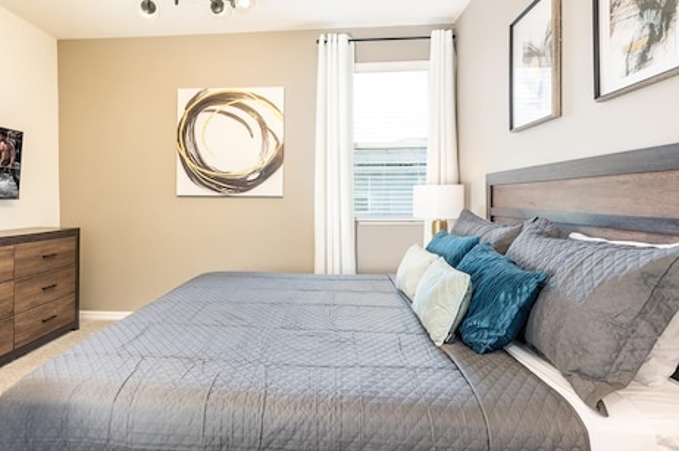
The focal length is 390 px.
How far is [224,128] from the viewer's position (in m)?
3.44

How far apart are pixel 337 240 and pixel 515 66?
1.88 m

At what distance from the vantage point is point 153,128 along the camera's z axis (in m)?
3.44

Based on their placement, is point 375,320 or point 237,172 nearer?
point 375,320

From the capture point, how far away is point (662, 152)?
132 centimetres

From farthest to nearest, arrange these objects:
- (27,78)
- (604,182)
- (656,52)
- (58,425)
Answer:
(27,78)
(604,182)
(656,52)
(58,425)

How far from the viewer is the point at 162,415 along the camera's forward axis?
1030 mm

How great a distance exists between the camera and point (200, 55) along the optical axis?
3387 millimetres

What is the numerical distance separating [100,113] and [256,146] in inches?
62.2

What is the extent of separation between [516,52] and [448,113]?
1091mm

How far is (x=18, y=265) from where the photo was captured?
259cm

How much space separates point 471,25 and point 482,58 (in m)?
0.42

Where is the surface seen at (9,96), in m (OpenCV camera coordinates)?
(-2.77, -1.08, 2.85)

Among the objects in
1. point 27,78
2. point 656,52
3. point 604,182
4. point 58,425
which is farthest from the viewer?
point 27,78

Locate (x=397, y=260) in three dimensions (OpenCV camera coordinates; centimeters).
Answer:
(50, 31, 366)

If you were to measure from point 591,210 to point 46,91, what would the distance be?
424 centimetres

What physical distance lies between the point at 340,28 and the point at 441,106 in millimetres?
1155

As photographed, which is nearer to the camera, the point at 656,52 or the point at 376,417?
the point at 376,417

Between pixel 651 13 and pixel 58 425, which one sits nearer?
pixel 58 425

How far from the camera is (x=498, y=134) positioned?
2.66 metres

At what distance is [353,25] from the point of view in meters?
3.40

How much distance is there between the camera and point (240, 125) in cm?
344

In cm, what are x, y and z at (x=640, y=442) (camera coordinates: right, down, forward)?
(70, 51, 105)
